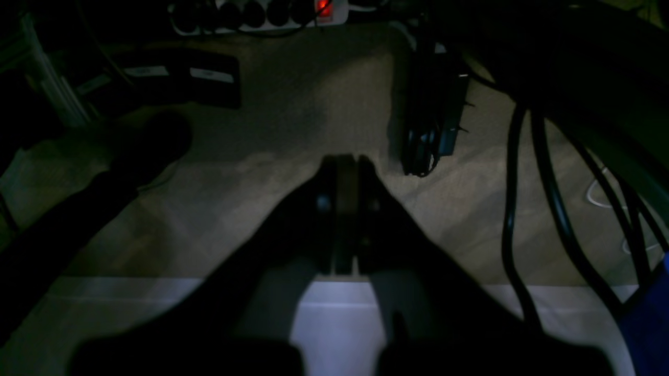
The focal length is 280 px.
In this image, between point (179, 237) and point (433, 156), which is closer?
point (433, 156)

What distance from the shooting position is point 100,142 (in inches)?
30.45

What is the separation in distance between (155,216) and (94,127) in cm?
33.2

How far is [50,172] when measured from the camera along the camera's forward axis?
848mm

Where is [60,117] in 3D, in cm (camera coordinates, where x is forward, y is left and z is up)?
(71.1, 71.2, 18.9)

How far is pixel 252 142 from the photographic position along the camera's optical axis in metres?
0.766

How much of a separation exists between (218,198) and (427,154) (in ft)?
2.093

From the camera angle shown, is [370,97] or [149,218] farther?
[149,218]

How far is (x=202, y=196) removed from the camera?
2.923ft

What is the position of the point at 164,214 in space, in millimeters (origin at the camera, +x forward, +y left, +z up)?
(945, 584, -78)

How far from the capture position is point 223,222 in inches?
37.56

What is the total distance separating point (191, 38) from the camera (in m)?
0.615

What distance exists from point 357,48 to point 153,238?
951 mm

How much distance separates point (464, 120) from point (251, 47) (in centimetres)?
53.1

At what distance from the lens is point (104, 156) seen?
31.59 inches

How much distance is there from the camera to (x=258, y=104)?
0.701m

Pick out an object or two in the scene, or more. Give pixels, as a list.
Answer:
- power strip (261, 12)

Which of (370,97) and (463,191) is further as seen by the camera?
(463,191)
